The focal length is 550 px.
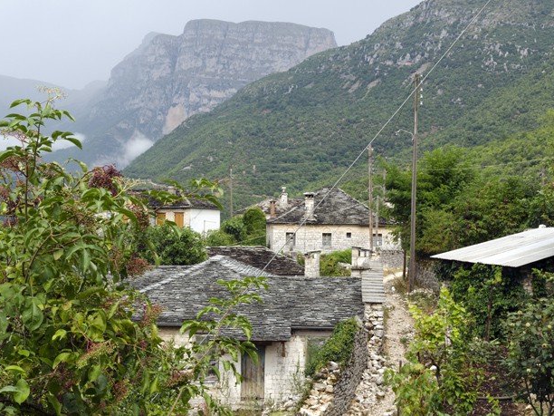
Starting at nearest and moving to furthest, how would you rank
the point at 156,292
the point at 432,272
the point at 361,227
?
1. the point at 156,292
2. the point at 432,272
3. the point at 361,227

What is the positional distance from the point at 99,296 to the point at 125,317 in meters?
0.23

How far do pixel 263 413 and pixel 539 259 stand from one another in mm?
7578

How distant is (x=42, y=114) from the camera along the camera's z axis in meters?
2.81

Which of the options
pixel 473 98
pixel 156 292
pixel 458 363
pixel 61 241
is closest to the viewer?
pixel 61 241

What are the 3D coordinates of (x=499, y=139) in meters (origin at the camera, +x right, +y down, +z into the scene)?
(22.56, -6.98, 54.90)

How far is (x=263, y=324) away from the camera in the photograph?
1262 cm

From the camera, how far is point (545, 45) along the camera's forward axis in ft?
253

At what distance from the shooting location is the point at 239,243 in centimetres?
4442

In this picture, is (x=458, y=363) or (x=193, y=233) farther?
(x=193, y=233)

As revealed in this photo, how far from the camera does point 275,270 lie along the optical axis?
23371 millimetres

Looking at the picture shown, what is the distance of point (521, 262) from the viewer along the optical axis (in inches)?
520

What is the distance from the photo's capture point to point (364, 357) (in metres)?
13.5

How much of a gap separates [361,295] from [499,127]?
164ft

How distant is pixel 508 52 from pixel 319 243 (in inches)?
2089

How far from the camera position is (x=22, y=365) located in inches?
107

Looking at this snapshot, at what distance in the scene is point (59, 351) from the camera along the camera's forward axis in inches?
111

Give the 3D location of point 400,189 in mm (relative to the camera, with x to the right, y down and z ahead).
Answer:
(6690, -979, 29427)

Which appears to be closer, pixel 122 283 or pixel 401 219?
pixel 122 283

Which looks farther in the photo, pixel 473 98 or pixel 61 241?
pixel 473 98

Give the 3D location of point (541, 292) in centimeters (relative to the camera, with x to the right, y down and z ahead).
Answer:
(653, 208, 1332)

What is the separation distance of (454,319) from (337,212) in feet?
119

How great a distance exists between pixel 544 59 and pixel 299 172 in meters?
35.7
